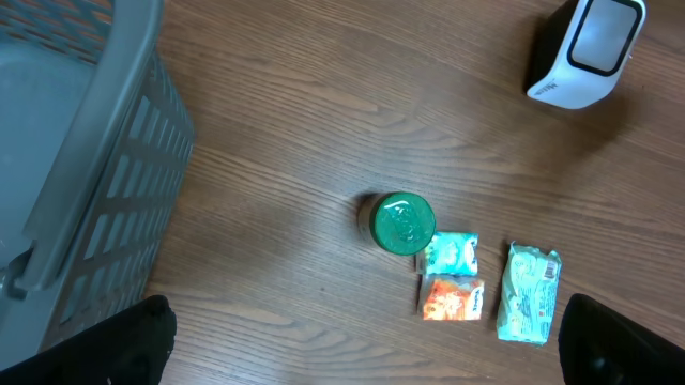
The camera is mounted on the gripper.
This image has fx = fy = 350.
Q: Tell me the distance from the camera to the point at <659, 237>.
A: 0.504 meters.
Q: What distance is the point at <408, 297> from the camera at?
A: 0.441 meters.
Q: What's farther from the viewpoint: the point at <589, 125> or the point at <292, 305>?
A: The point at <589, 125>.
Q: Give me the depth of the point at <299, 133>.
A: 0.426 meters.
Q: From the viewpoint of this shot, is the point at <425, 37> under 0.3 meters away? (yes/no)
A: No.
